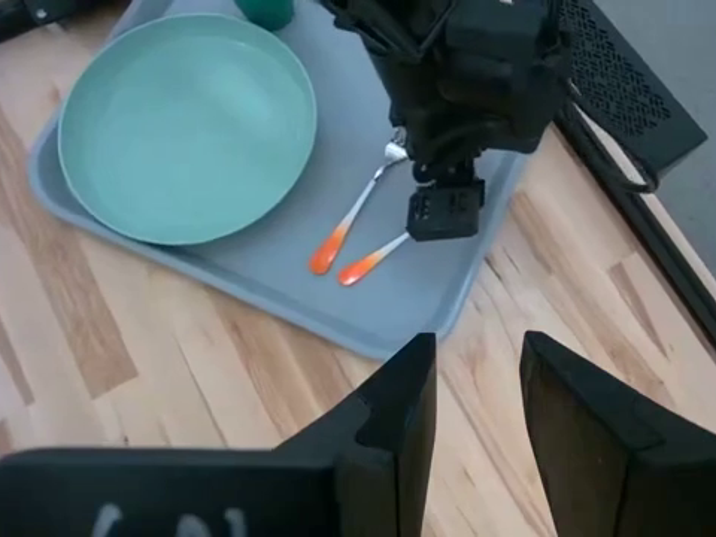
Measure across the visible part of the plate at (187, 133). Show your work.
Actual size ≈ 25.9 cm
Opposite edges: (58, 129), (315, 129)
Apparent size = 315 − 58 = 257 px
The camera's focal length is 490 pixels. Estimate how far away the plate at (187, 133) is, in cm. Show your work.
Distance from the camera = focal length × actual size ÷ apparent size = 490 × 25.9 ÷ 257 = 49.4 cm
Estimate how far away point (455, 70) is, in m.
0.29
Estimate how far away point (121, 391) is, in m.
0.45
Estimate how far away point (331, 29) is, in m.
0.55
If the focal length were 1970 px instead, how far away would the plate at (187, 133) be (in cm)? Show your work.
Distance from the camera = focal length × actual size ÷ apparent size = 1970 × 25.9 ÷ 257 = 198.5 cm
